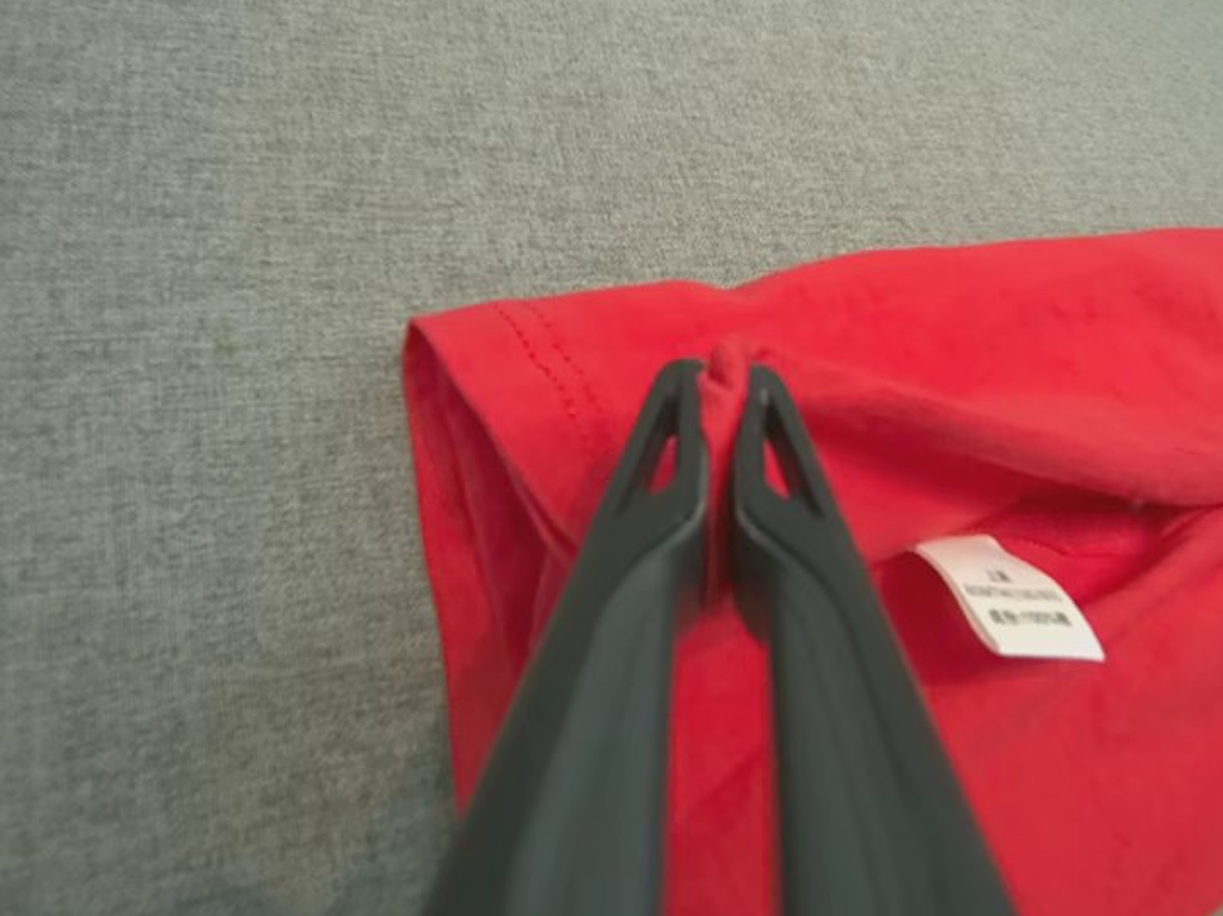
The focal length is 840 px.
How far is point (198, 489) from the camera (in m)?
0.113
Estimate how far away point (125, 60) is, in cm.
13.7
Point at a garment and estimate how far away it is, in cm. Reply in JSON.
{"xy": [1106, 400], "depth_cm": 18.2}
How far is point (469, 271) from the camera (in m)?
0.146
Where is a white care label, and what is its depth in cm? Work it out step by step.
Location: (1022, 613)
Opposite edges: (945, 538), (1066, 658)
Apparent size = √((1066 - 945)² + (658 - 538)²) = 170 px
Real size ≈ 2.7 cm
Depth = focal length · real size / apparent size = 840 · 2.7 / 170 = 13.3 cm
